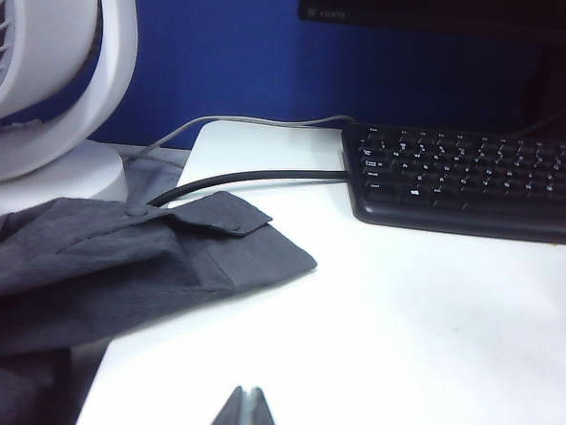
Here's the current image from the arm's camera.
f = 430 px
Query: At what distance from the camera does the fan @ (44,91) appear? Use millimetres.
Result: roughly 321 millimetres
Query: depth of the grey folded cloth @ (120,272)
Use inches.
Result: roughly 8.5 inches
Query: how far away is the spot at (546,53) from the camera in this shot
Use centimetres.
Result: roughly 44.9 centimetres
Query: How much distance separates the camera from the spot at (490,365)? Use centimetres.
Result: roughly 22.9 centimetres
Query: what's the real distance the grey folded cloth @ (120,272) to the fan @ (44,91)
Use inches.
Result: roughly 7.2 inches
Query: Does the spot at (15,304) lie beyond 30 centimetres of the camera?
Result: no
